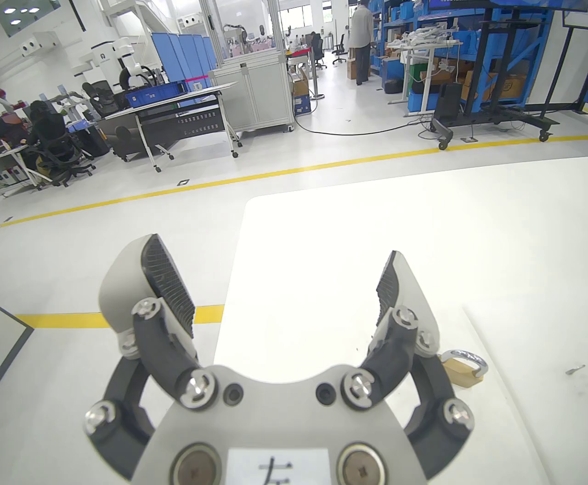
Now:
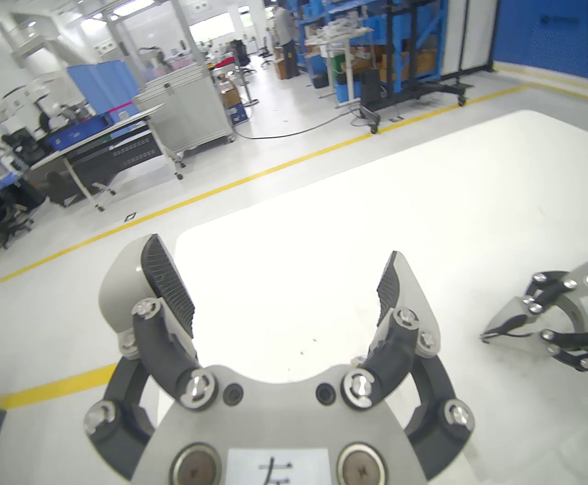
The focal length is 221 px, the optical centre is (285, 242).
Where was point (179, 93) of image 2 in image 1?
[252, 75]
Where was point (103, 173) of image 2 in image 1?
[165, 138]
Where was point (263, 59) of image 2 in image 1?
[336, 57]
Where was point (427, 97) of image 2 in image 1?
[507, 124]
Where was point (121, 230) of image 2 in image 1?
[173, 193]
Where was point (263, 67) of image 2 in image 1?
[335, 64]
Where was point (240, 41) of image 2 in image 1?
[319, 35]
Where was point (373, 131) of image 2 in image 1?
[441, 147]
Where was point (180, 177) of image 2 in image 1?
[235, 155]
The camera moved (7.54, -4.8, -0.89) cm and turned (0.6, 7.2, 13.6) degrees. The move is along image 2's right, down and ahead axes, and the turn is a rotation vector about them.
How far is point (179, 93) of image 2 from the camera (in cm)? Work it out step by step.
In image 1: (252, 75)
Lens distortion: too large to triangulate
Depth by eye ≈ 252.6 cm
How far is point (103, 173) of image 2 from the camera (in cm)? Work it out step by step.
In image 1: (165, 138)
Lens distortion: too large to triangulate
Depth by eye ≈ 253.8 cm
